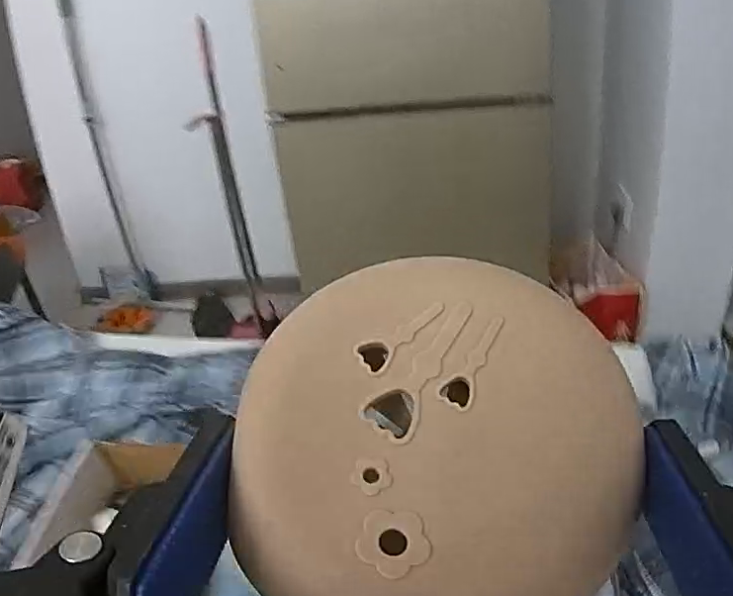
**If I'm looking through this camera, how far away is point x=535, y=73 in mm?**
Around 998 mm.

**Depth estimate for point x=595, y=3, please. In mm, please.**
1376 mm from the camera.

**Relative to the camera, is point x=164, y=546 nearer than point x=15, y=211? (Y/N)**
Y

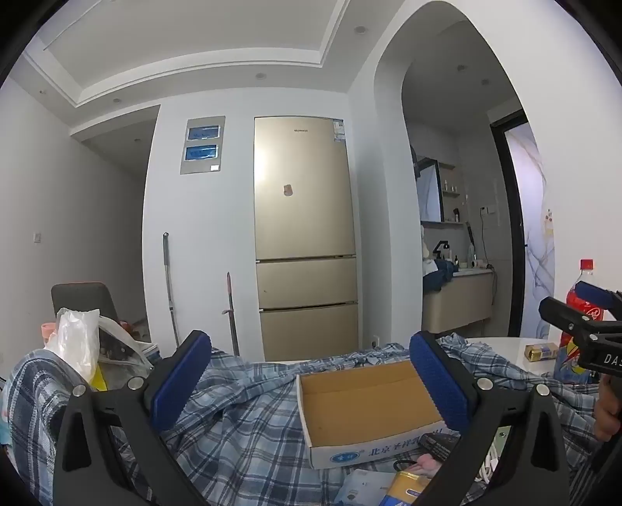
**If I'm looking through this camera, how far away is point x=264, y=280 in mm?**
Around 1186 mm.

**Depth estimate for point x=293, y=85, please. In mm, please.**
1674 mm from the camera.

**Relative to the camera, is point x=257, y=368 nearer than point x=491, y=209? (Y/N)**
Y

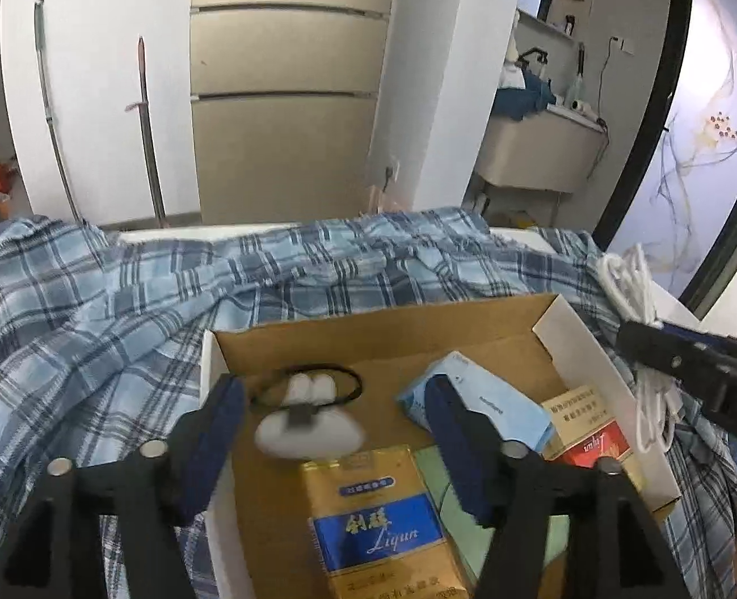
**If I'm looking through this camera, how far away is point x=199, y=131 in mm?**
Around 780 mm.

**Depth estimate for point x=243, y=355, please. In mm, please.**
176 mm from the camera.

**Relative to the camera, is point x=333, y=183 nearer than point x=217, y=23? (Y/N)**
N

